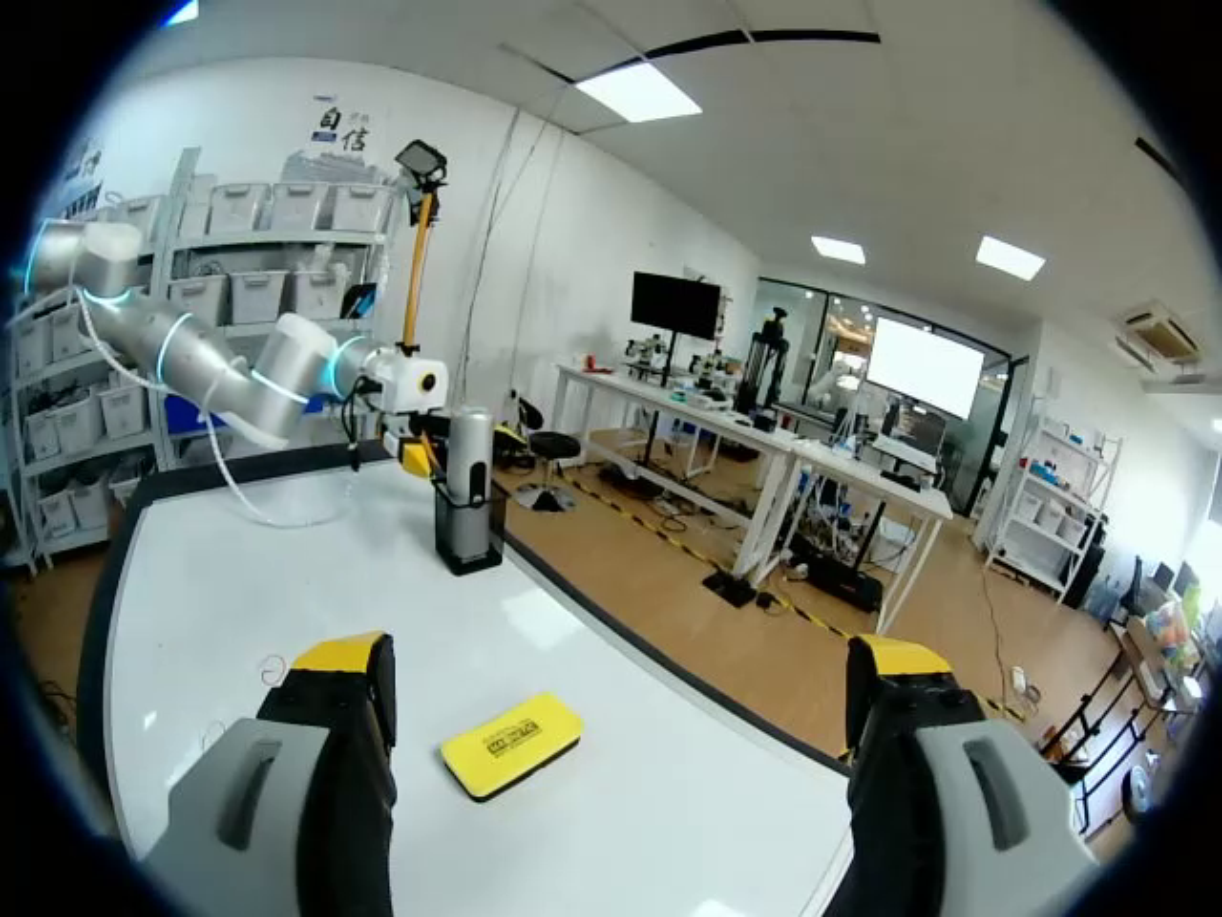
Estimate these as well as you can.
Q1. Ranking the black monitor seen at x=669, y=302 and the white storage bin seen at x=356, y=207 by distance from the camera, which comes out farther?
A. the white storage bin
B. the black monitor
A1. B.

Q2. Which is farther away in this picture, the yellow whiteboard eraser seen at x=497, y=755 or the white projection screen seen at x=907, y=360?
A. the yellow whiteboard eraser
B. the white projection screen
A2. B.

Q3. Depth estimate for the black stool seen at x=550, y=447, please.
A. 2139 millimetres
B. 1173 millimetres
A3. A.

